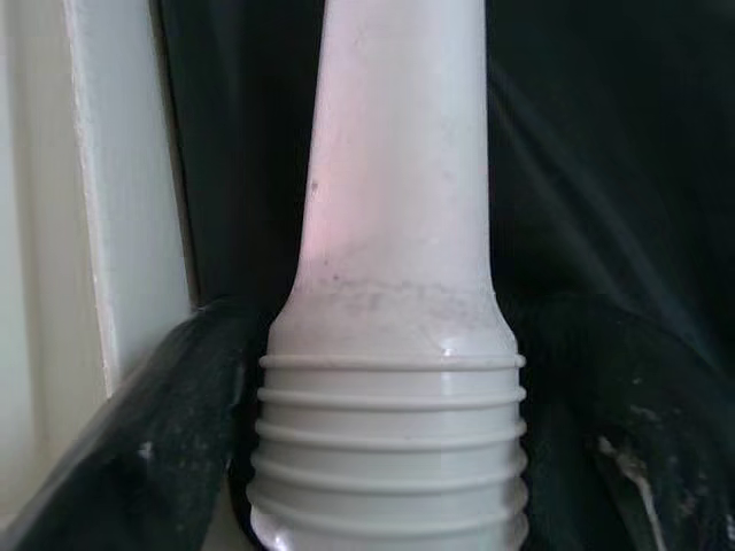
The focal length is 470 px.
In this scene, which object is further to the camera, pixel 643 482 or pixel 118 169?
pixel 118 169

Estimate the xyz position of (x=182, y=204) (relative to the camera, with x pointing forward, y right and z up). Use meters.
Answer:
(0.101, -0.041, 0.014)

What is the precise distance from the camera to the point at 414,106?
8.1 cm

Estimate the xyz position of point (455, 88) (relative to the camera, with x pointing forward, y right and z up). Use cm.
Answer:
(8.2, 1.5, 3.2)

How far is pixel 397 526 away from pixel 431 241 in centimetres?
4.2

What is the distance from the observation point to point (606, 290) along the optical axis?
0.302 ft

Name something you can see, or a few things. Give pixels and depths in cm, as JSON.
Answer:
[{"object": "white leg", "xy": [397, 230], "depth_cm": 7.6}]

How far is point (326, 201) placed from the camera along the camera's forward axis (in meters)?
0.080

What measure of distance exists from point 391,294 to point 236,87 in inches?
2.56

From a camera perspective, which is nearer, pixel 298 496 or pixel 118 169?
pixel 298 496

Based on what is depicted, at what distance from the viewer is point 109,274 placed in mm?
86

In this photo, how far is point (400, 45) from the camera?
0.079m

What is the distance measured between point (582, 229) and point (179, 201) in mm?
85

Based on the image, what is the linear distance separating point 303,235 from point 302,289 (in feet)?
0.034

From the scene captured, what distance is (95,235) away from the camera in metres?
0.087

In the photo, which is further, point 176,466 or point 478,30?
point 478,30

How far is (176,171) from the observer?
0.103m

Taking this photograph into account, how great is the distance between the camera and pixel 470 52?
0.084 m
